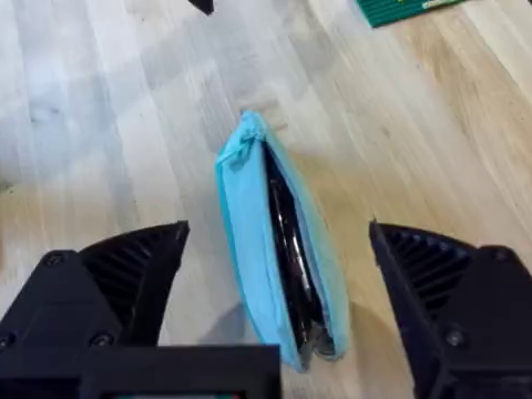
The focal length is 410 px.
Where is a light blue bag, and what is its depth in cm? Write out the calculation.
Location: (242, 182)
Endpoints: (236, 128), (316, 352)
Size in the image = sqrt((316 - 236)^2 + (352 - 128)^2) = 238 px
Real size ≈ 21.2 cm
Distance = focal length * real size / size in the image = 410 * 21.2 / 238 = 36.5 cm
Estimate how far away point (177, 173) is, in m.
0.44
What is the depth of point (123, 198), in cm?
42.8
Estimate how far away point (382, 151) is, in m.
0.45
